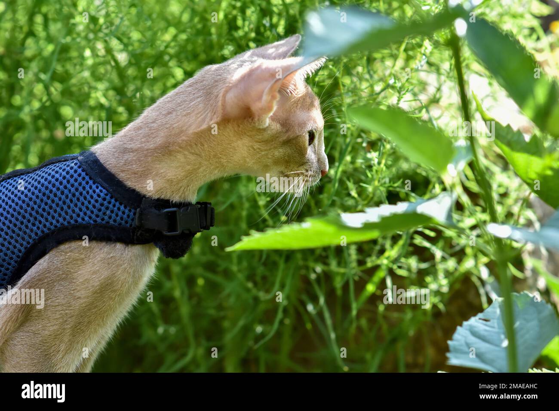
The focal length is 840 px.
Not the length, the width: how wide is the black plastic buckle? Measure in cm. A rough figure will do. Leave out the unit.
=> 2
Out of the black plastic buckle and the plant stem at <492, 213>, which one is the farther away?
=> black plastic buckle
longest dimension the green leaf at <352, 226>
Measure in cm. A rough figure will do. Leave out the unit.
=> 11
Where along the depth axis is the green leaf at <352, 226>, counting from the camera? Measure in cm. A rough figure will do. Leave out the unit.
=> 39
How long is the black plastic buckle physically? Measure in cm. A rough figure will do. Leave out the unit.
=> 5
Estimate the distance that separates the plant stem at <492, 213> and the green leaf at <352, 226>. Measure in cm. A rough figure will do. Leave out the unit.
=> 8
